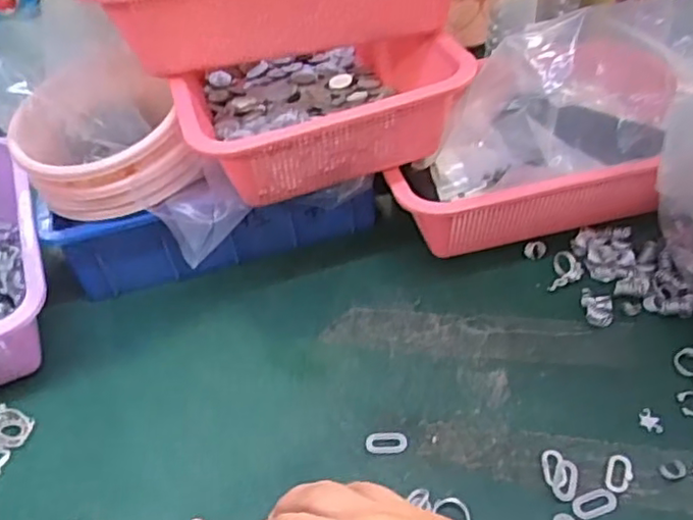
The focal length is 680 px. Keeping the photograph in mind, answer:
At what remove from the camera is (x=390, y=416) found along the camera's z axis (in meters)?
0.470

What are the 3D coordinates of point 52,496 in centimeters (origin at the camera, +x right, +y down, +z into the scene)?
(-19.6, 15.7, 45.1)

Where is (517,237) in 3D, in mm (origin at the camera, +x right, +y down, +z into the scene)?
(143, -19, 566)

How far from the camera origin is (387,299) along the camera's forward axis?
55.6cm

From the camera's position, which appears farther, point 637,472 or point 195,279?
point 195,279

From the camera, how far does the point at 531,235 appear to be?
0.565 m

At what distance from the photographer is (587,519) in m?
0.398

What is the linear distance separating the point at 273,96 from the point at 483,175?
8.22 inches

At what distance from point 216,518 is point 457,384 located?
186 millimetres

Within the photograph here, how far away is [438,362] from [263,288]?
17.2 centimetres

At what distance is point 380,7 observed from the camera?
19.94 inches

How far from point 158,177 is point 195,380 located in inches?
6.37

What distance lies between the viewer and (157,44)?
0.504m

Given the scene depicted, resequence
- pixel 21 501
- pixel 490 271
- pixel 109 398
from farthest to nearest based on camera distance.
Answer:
pixel 490 271, pixel 109 398, pixel 21 501

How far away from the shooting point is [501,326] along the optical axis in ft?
1.703

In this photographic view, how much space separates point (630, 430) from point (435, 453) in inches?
4.99

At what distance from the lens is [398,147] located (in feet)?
1.753

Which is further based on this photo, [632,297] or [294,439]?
[632,297]

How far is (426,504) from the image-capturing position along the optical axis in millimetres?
415

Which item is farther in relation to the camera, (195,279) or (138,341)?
(195,279)

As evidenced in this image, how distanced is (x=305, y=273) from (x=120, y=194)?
16.7 centimetres

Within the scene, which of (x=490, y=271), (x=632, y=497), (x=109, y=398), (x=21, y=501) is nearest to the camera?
(x=632, y=497)

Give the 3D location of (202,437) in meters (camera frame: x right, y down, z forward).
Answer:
(-0.102, 0.125, 0.477)
